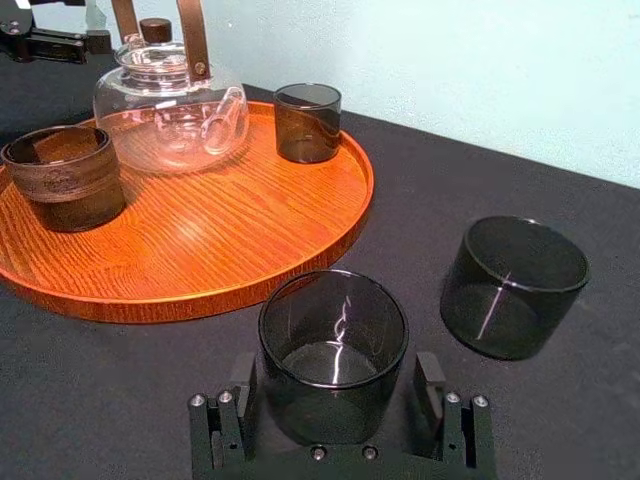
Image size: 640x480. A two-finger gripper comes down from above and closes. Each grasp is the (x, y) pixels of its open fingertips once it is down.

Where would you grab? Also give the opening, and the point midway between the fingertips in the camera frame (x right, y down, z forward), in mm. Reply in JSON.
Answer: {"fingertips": [[439, 254], [589, 316]], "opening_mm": 87, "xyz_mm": [110, 22, 231]}

